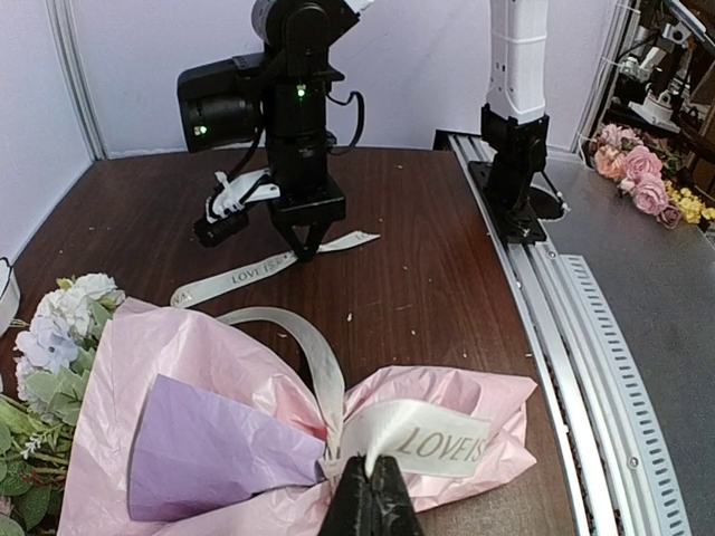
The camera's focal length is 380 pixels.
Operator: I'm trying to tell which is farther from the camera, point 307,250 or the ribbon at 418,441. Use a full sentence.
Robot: Of point 307,250 and the ribbon at 418,441, the one sitting further away is point 307,250.
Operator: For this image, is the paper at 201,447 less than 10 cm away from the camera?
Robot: No
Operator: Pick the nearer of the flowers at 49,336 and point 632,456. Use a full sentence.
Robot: Between the flowers at 49,336 and point 632,456, the one more in the foreground is the flowers at 49,336.
